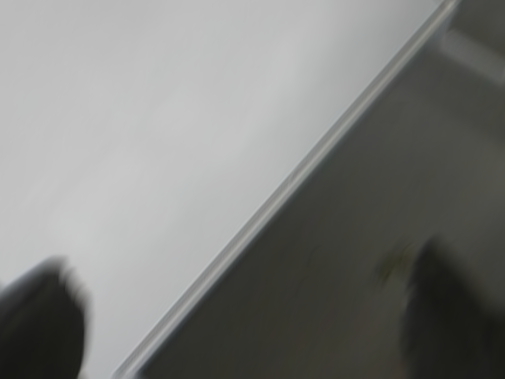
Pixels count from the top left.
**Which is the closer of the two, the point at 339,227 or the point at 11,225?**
The point at 11,225

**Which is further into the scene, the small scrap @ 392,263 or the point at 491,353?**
The small scrap @ 392,263

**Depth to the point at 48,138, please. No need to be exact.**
36 cm

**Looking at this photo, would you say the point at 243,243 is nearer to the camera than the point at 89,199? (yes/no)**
No

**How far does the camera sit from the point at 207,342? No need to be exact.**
114 cm

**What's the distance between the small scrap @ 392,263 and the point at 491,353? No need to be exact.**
112 cm

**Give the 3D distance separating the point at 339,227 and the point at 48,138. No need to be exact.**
90 cm

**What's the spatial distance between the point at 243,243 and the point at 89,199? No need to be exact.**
15 cm

